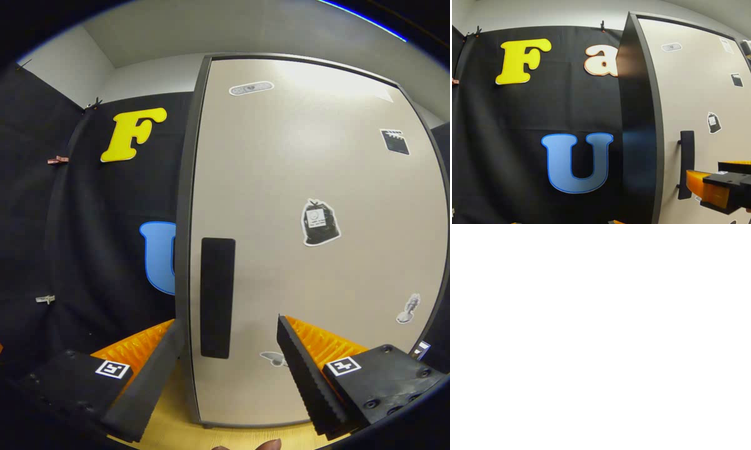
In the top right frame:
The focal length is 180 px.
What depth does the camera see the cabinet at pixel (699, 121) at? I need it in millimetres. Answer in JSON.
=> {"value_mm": 330}
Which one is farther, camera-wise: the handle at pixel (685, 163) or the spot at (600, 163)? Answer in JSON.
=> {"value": "spot at (600, 163)"}
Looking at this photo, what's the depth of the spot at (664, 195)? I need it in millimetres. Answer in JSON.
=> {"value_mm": 294}
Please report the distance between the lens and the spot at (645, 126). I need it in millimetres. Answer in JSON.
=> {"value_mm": 388}
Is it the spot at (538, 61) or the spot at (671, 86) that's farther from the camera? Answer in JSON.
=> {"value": "spot at (538, 61)"}
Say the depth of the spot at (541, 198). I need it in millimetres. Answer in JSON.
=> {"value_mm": 675}
